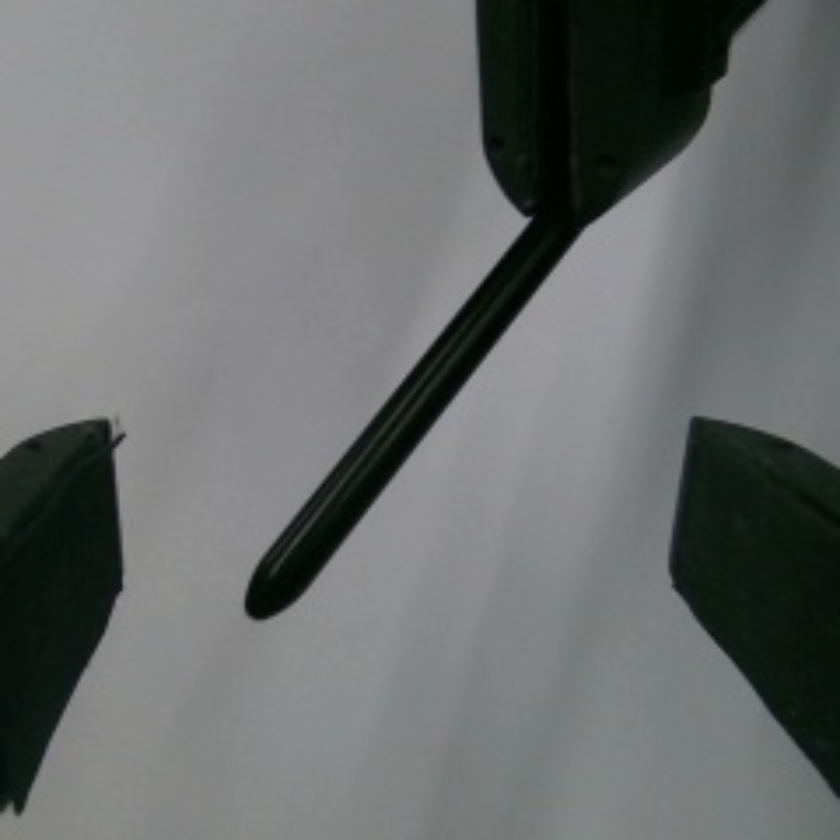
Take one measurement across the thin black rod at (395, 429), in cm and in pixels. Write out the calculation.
Real size ≈ 7.4 cm
Edges: (252, 616), (561, 214)
Size in pixels = √((561 − 252)² + (616 − 214)²) = 507 px
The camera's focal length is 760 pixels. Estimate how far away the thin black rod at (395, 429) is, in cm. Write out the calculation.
Depth = focal length × real size ÷ size in pixels = 760 × 7.4 ÷ 507 = 11.1 cm
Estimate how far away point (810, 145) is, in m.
0.195
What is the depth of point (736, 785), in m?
0.153
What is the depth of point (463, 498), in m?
0.198
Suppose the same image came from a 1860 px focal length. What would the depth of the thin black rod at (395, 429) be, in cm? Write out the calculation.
Depth = focal length × real size ÷ size in pixels = 1860 × 7.4 ÷ 507 = 27.1 cm
